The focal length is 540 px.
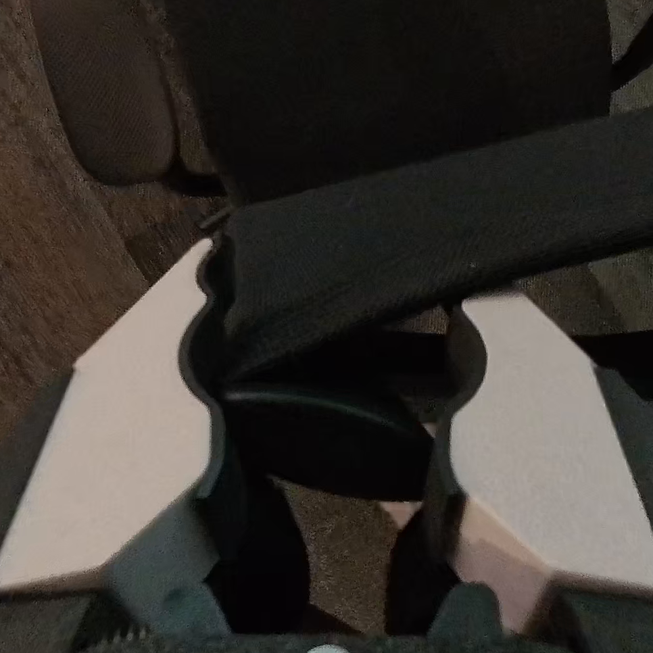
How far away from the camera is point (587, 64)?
615 mm

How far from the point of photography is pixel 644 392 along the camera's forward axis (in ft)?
0.522

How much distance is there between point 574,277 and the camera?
1095mm

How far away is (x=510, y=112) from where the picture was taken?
622 millimetres

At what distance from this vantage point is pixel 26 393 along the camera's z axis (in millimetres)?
1061

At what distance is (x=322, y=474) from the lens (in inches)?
4.41

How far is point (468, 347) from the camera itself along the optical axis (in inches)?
3.94

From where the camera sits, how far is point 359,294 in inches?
4.33
